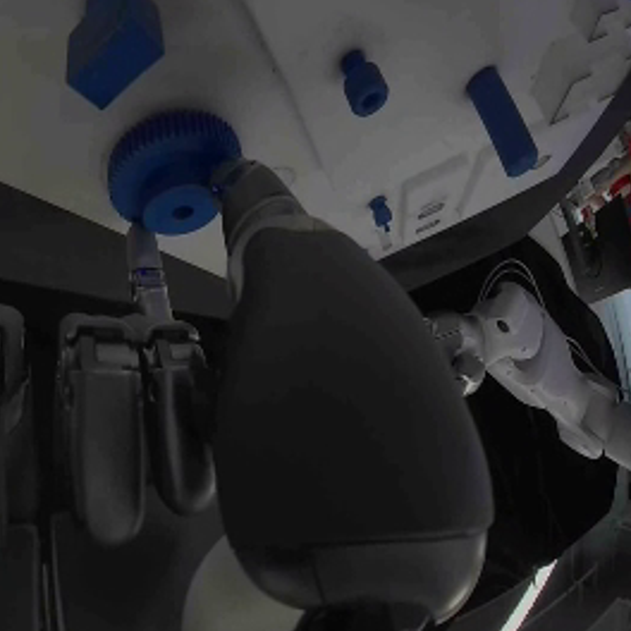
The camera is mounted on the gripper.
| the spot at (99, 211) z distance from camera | 5.1 in |
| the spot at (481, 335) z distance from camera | 18.2 in |
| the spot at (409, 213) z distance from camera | 10.6 in |
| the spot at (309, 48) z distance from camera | 3.4 in |
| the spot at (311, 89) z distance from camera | 4.0 in |
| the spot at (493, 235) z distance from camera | 21.8 in |
